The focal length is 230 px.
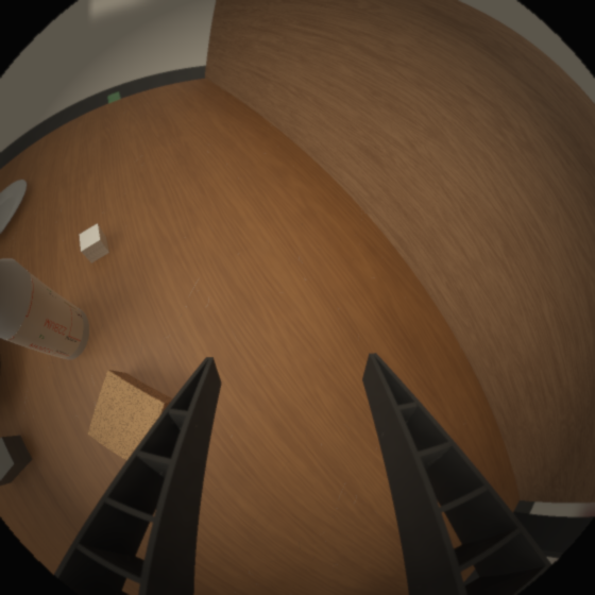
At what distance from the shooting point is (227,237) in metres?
0.298

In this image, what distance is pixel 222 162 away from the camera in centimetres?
35.3

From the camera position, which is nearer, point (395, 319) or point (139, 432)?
point (139, 432)

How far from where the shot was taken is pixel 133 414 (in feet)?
0.503

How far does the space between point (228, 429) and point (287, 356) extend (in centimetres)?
10.9

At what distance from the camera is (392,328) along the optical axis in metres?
0.315

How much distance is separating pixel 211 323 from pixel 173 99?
0.683m

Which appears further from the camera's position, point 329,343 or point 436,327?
point 436,327

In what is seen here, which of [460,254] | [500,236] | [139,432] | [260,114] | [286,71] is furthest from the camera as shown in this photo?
[260,114]

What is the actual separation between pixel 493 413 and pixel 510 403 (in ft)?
0.193

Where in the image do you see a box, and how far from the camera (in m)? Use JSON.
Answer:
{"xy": [125, 412], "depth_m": 0.151}

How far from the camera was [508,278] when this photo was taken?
0.741 feet

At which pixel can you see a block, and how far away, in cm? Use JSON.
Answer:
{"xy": [94, 243], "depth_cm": 20.8}

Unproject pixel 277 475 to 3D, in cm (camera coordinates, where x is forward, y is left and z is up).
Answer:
(20.5, 2.2, -20.1)

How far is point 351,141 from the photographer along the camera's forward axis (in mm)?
328

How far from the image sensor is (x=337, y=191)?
395mm

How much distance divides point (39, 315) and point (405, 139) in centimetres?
48.2

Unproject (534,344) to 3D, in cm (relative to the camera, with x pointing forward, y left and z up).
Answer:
(21.1, -36.4, -7.2)

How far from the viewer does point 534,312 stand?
20.1 centimetres
